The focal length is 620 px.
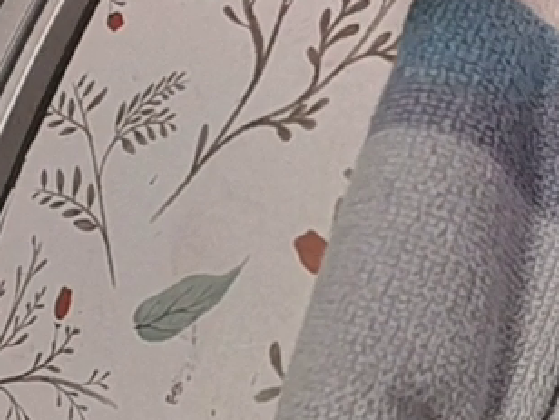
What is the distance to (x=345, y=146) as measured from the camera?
135mm

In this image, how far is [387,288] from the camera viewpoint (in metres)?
0.085

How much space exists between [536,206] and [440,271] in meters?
0.022

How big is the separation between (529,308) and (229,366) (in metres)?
0.066

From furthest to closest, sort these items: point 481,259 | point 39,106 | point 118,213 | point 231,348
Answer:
1. point 39,106
2. point 118,213
3. point 231,348
4. point 481,259

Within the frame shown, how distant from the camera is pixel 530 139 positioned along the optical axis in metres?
0.094

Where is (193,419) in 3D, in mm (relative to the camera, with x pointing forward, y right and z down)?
(128, -19, 45)

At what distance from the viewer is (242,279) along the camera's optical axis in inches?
5.30

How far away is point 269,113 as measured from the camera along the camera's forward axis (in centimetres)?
14.6

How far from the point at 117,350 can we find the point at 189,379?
0.022 meters

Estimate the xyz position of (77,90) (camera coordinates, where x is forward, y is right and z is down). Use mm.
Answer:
(179, -61, -37)

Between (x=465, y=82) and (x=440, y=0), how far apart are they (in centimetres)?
1.7

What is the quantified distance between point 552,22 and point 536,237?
0.039 m

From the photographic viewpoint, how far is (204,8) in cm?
16.9

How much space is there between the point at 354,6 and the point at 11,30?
0.432 ft

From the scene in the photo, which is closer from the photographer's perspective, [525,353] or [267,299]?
[525,353]

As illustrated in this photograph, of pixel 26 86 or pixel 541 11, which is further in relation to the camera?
pixel 26 86

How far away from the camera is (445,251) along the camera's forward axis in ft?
0.279

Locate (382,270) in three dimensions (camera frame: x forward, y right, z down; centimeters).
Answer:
(8.6, 1.4, 0.8)

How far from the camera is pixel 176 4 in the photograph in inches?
6.83

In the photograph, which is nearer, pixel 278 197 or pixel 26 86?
pixel 278 197

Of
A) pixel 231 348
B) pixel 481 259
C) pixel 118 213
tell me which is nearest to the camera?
pixel 481 259

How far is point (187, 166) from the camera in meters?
0.151
